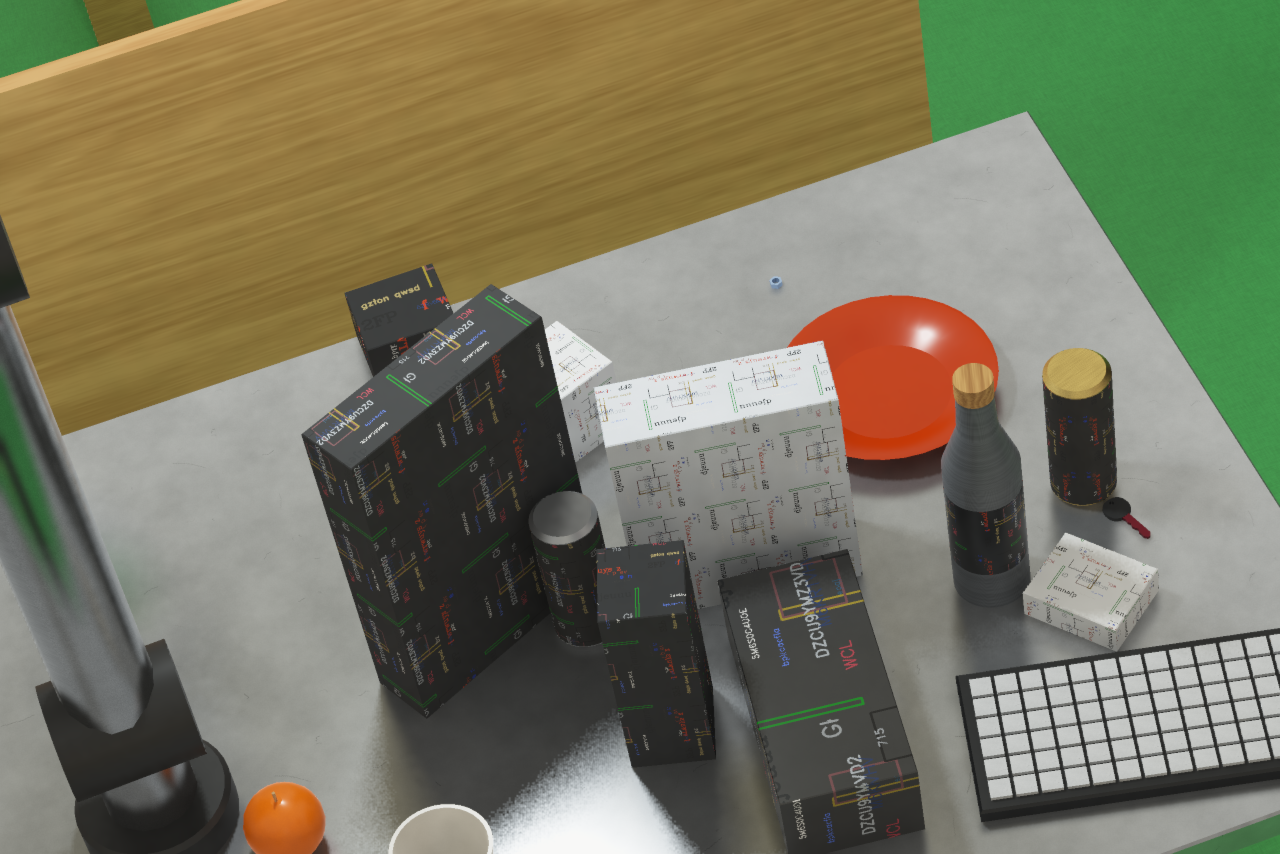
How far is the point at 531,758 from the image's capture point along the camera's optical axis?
2.596 m

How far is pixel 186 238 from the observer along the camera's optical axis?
320.8 centimetres

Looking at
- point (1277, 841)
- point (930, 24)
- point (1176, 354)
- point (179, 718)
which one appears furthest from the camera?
point (930, 24)

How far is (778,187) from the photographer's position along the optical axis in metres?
3.412

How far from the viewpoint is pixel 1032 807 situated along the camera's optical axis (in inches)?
97.98

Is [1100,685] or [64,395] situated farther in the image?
[64,395]

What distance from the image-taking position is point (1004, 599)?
8.617ft

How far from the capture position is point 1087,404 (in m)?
2.596

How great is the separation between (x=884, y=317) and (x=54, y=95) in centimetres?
78.5

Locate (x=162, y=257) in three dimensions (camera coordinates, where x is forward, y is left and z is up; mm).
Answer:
(3215, 452, 160)

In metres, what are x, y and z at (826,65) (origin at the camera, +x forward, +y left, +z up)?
(3.319, -0.182, 0.353)

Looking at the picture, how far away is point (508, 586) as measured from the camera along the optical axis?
2.629 m

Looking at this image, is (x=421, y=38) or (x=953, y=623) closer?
(x=953, y=623)

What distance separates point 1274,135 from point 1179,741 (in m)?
1.911

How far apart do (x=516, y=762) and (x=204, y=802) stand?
238 millimetres

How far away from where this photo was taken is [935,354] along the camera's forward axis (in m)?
2.812

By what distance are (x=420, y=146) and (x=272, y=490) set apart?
524 mm
